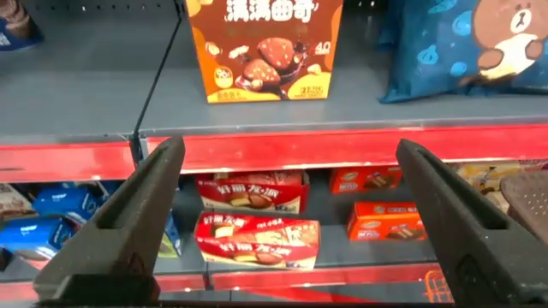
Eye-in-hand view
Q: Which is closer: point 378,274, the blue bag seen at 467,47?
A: blue bag seen at 467,47
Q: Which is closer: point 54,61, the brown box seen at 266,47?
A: brown box seen at 266,47
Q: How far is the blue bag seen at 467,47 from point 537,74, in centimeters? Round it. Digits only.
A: 9
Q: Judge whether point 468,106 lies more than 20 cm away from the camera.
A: yes
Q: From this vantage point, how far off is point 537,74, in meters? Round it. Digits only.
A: 0.29
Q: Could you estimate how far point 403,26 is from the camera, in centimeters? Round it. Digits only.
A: 31
